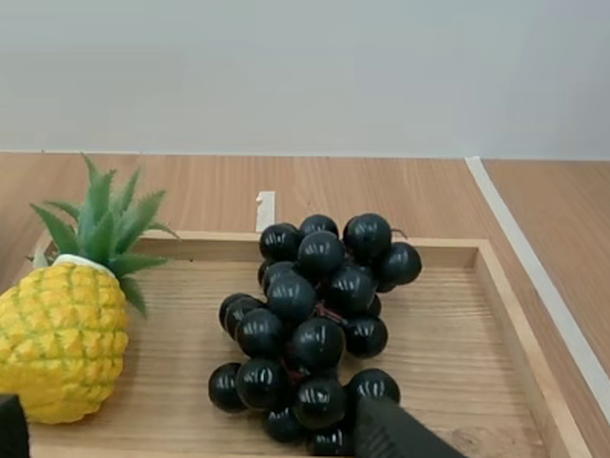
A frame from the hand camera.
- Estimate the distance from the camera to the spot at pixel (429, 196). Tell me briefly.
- Looks like 0.440 metres.
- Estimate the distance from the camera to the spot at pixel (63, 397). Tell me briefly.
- Looks like 0.220 metres.
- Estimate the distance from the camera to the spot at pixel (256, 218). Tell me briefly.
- Looks like 0.406 metres.
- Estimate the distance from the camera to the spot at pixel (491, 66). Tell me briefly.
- Looks like 0.455 metres.
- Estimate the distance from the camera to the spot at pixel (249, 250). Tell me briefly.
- Looks like 0.344 metres.
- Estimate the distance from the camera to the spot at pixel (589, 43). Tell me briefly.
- Looks like 0.448 metres.
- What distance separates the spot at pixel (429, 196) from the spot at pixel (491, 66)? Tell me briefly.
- Approximately 0.108 metres.
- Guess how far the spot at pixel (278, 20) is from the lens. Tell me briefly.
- It's roughly 0.429 metres from the lens.
